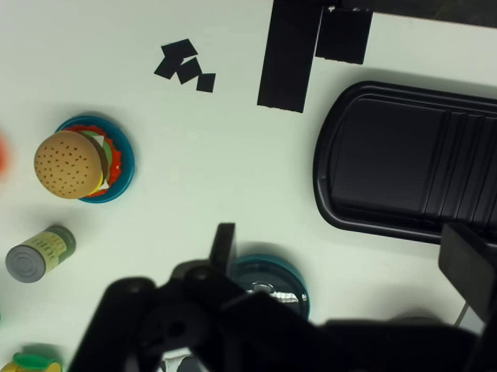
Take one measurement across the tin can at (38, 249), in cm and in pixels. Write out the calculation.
Actual size: about 4.0 cm
Endpoints: (32, 238), (50, 270)
Size in pixels = sqrt((50 - 32)^2 + (270 - 238)^2) = 37 px
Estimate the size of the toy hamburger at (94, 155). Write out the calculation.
Actual size: about 9.2 cm
Endpoints: (53, 193), (120, 132)
Size in pixels = sqrt((120 - 53)^2 + (193 - 132)^2) = 91 px
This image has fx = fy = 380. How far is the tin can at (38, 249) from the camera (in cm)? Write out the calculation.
Distance from the camera = focal length * actual size / size in pixels = 380 * 4.0 / 37 = 41.1 cm
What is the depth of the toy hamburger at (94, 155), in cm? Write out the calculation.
Distance from the camera = focal length * actual size / size in pixels = 380 * 9.2 / 91 = 38.4 cm
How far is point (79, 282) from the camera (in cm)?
47.2
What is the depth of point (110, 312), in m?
0.10
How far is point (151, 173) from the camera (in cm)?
43.2
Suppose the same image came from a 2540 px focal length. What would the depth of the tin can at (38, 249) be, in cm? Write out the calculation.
Distance from the camera = focal length * actual size / size in pixels = 2540 * 4.0 / 37 = 274.6 cm
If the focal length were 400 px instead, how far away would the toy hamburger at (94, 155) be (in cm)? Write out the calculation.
Distance from the camera = focal length * actual size / size in pixels = 400 * 9.2 / 91 = 40.4 cm
